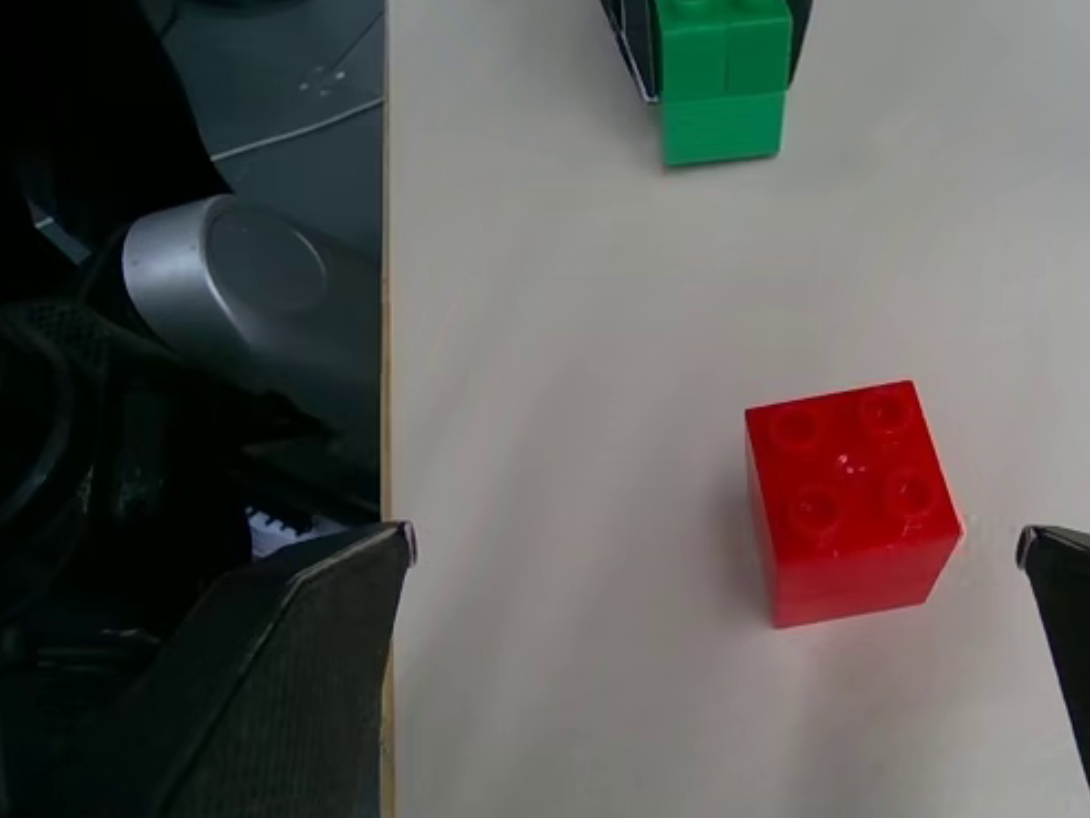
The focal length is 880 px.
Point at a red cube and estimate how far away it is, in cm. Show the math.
Location: (850, 500)
Edge pixels: (757, 518), (949, 486)
Apparent size = sqrt((949 - 757)^2 + (518 - 486)^2) = 195 px
Real size ≈ 3.2 cm
Depth = focal length * real size / apparent size = 880 * 3.2 / 195 = 14.4 cm
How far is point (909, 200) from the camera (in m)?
0.218
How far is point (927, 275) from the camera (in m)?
0.207
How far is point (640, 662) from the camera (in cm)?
16.9
